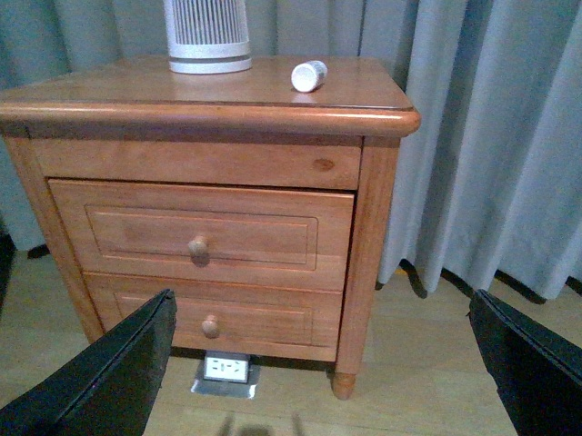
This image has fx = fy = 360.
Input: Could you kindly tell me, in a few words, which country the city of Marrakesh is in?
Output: It is in Morocco
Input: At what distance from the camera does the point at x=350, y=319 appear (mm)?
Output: 508 mm.
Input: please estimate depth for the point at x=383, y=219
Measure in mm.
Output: 419 mm.
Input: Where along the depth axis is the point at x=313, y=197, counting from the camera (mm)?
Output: 412 mm.
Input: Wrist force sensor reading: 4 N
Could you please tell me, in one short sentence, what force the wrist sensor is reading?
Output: The wrist force sensor reads 4 N.
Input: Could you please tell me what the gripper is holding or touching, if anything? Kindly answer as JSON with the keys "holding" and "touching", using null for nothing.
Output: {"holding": null, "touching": null}
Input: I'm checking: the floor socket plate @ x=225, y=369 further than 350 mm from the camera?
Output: Yes.
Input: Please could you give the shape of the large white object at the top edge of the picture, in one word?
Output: Cylindrical
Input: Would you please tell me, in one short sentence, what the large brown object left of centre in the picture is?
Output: It is a wooden chest of drawers.
